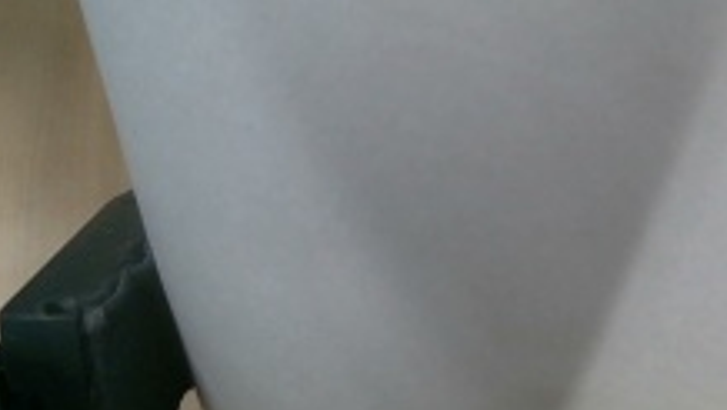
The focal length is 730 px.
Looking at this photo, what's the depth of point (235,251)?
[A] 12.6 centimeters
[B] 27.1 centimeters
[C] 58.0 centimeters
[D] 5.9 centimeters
D
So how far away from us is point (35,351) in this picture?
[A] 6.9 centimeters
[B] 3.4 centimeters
A
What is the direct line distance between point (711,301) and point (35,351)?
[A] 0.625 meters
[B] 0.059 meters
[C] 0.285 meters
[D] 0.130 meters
B
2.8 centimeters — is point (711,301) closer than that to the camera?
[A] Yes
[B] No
B
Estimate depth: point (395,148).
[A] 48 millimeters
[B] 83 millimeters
A
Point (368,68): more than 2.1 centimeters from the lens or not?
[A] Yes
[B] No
A
